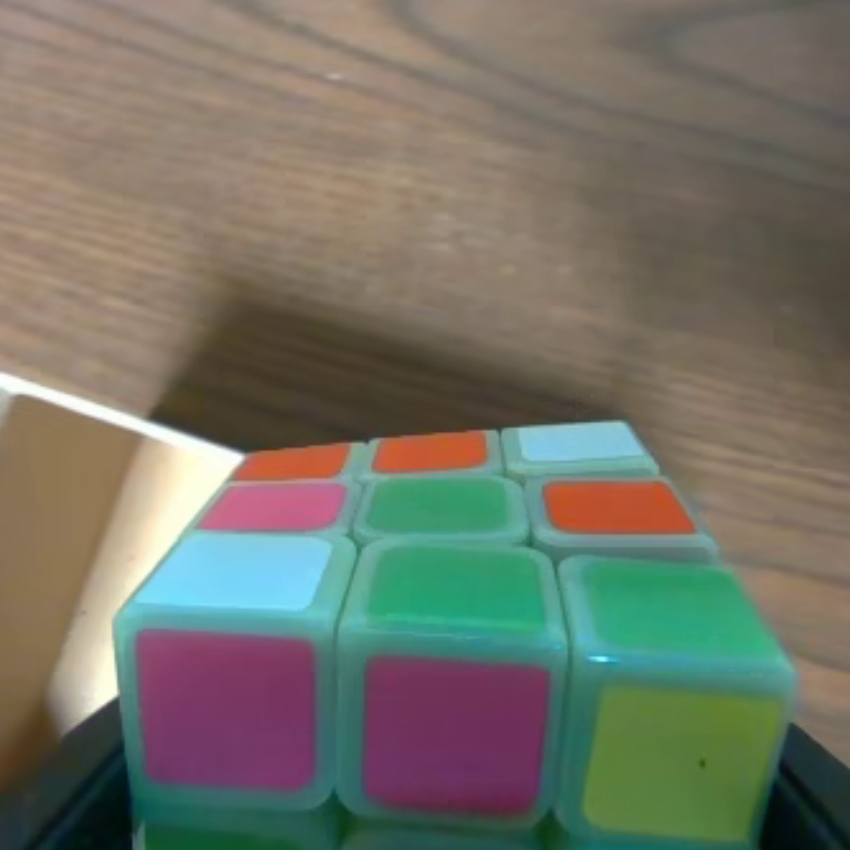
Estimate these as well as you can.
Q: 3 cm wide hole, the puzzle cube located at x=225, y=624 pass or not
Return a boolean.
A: True
